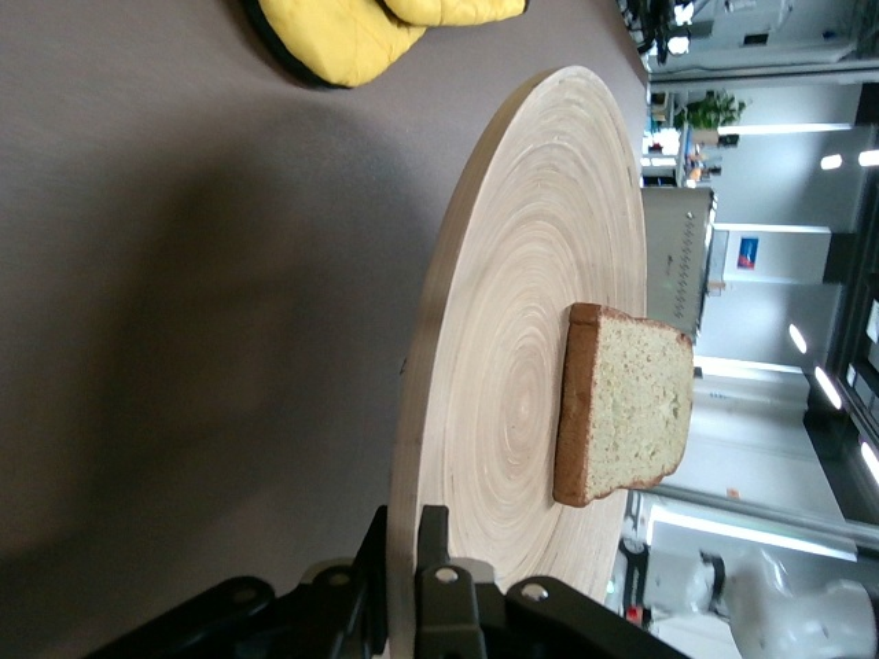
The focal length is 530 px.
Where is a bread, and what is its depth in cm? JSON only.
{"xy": [625, 404], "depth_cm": 31.1}
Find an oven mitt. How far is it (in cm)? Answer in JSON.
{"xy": [372, 21], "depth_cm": 22.4}
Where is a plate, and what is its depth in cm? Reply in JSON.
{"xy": [515, 316], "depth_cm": 23.3}
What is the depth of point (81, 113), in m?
0.141
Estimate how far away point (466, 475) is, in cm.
20.7
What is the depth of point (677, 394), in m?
0.354
